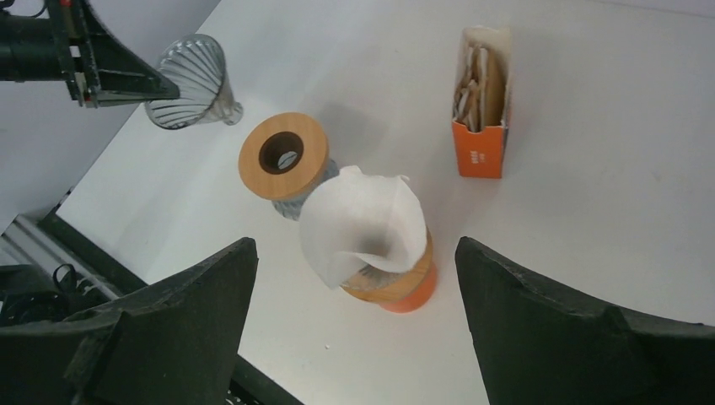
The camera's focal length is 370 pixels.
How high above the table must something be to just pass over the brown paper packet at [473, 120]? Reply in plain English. The top of the brown paper packet at [473, 120] is 0.120 meters above the table.
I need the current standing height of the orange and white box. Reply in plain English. The orange and white box stands 0.128 meters high.
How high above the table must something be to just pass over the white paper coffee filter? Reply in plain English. The top of the white paper coffee filter is 0.213 meters above the table.
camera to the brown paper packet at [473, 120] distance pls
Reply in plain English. Seen from the camera, the brown paper packet at [473, 120] lies at a depth of 0.395 meters.
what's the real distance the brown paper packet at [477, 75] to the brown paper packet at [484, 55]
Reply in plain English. Going straight from the brown paper packet at [477, 75] to the brown paper packet at [484, 55] covers 0.025 meters.
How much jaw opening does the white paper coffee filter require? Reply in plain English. The estimated width of the white paper coffee filter is 0.097 meters.
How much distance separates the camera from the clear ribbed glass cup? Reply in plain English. In camera coordinates, the clear ribbed glass cup has a depth of 0.405 meters.
